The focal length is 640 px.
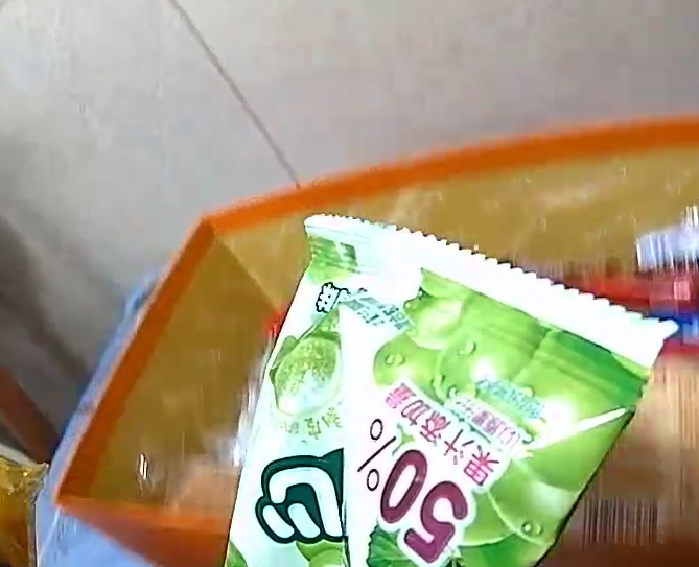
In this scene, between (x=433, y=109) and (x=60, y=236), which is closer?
(x=433, y=109)

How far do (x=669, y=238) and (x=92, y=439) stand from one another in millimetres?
327

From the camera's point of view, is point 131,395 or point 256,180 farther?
point 256,180

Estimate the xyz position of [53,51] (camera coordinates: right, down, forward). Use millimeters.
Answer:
(-236, -199, 463)

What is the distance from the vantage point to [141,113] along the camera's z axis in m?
0.496

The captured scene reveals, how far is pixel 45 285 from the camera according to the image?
71.0 centimetres

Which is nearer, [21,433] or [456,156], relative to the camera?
[456,156]

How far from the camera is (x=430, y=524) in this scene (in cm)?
8.0

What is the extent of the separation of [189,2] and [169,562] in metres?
0.362

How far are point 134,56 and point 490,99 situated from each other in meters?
0.263

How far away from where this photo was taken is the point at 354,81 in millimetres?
437

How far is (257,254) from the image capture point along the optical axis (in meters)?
0.439

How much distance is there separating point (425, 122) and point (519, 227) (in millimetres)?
128

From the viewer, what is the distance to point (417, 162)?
0.352 metres

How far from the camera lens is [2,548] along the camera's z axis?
212 mm

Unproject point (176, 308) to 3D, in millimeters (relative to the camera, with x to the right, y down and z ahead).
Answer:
(-108, 13, 392)

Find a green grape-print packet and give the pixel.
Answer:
[433,436]

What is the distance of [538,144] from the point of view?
31.9 centimetres
